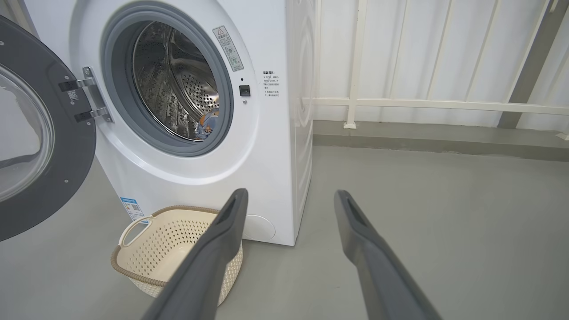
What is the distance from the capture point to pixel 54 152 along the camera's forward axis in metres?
0.45

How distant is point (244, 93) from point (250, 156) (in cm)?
13.9

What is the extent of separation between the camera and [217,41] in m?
0.40

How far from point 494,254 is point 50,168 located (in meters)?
1.11

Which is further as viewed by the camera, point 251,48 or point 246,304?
point 246,304

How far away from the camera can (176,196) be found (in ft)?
2.02

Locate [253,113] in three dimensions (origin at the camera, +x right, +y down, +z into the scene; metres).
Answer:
(-0.066, -0.098, 0.457)

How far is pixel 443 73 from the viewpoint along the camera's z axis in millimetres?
1060

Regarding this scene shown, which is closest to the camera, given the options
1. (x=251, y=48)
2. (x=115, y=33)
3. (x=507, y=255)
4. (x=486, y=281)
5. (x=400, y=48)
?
(x=251, y=48)

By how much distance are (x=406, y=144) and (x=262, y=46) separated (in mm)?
979

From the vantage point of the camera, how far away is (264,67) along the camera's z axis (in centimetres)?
39.2

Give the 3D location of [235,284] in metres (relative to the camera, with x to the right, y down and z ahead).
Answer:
(-0.124, 0.313, 0.542)

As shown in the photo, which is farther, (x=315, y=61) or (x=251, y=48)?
(x=315, y=61)

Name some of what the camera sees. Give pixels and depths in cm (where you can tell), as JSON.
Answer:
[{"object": "open door", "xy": [40, 138]}, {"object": "white railing", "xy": [422, 104], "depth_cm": 109.4}]

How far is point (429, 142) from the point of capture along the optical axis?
3.500ft

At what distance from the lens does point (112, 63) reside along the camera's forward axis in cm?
47.4

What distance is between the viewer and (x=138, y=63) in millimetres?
567

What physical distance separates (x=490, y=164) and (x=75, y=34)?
149.5 cm
